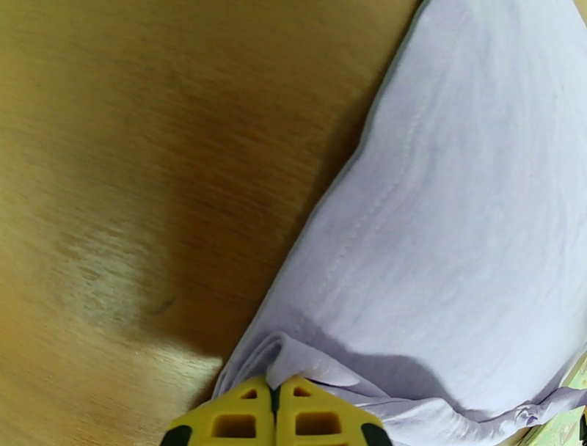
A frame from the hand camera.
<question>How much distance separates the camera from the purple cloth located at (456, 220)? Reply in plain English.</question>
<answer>From the viewpoint of this photo, the purple cloth located at (456, 220) is 10.0 cm away.</answer>
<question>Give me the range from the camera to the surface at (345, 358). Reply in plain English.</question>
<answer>The surface at (345, 358) appears at a camera distance of 10.8 cm.</answer>
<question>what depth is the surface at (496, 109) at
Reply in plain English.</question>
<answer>The camera's distance to the surface at (496, 109) comes out to 9.0 cm.</answer>
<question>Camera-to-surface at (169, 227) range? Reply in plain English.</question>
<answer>The surface at (169, 227) sits 8.1 cm from the camera.</answer>
